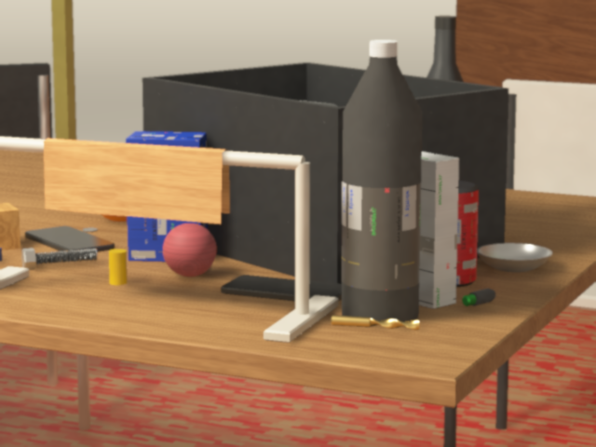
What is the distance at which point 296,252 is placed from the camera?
5.797 feet

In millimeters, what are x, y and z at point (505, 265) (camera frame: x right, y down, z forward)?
(259, 53, 2005)

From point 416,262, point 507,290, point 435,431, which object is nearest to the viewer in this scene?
point 416,262

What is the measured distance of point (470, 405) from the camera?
4072 millimetres

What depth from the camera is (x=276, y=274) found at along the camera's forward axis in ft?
6.60

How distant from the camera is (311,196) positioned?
6.406 feet

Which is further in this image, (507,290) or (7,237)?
(7,237)

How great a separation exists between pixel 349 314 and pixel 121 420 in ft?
7.38

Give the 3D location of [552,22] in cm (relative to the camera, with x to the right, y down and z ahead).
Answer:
(99.3, -78.2, 624.0)

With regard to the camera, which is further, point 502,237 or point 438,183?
point 502,237

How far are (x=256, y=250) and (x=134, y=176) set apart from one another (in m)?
0.29

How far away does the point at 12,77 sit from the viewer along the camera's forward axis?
4049 mm

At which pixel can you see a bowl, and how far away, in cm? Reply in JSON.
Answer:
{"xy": [514, 256], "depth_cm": 207.5}

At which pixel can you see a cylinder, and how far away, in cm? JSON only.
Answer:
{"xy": [117, 266], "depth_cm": 195.0}

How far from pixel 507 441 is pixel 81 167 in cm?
219.1

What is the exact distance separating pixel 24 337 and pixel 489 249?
627 millimetres

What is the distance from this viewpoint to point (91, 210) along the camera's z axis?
183.6 cm

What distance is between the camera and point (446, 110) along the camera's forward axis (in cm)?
201.5

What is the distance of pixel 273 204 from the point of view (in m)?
2.01
